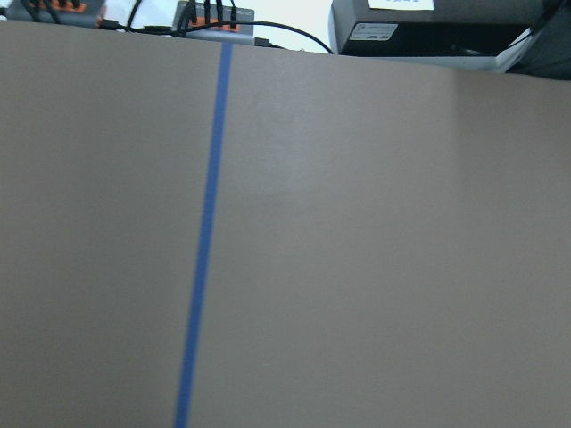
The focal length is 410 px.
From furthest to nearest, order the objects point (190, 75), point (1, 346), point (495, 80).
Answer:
point (495, 80) → point (190, 75) → point (1, 346)

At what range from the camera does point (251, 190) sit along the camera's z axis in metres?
0.363

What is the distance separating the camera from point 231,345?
33.2 centimetres

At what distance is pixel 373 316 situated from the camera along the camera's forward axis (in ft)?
1.159

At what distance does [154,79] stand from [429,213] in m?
0.281

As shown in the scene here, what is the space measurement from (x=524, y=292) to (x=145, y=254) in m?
0.339

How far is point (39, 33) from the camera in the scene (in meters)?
0.373

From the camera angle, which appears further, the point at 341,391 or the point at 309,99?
the point at 309,99

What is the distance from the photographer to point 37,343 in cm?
31.3

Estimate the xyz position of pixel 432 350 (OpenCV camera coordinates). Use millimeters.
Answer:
(126, 119, 354)

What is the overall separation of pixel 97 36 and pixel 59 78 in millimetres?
55

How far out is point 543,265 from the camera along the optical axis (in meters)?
0.386

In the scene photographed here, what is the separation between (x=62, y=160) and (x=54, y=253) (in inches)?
3.10

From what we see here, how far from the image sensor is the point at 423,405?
0.343m

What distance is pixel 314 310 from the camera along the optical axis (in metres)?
0.347

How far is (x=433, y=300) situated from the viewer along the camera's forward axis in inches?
14.33

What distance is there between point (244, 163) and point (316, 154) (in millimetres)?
66

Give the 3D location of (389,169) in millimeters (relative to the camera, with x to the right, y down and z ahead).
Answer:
(97, -40, 386)

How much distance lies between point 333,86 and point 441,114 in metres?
0.111

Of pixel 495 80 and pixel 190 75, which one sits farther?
pixel 495 80

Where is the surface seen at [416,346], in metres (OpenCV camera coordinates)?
(0.112, 0.115, 0.353)

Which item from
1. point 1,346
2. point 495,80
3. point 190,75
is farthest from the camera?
point 495,80

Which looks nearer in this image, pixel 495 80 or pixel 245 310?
pixel 245 310
